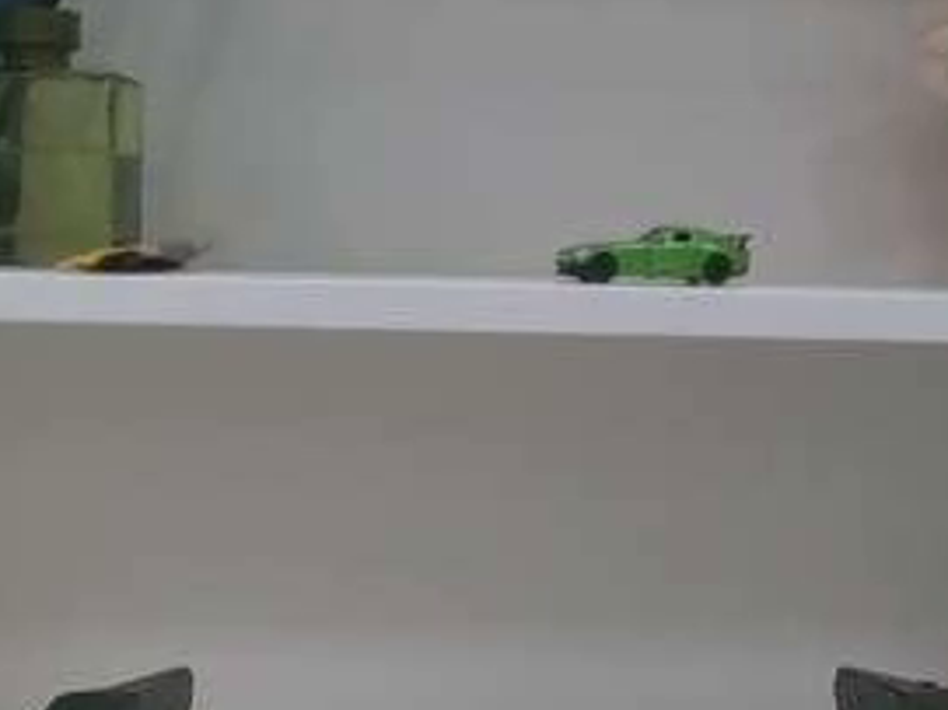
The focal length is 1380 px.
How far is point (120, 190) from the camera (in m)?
0.63
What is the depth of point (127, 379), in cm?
75.8
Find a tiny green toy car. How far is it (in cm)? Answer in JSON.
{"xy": [669, 253], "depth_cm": 57.6}
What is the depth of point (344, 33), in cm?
74.3
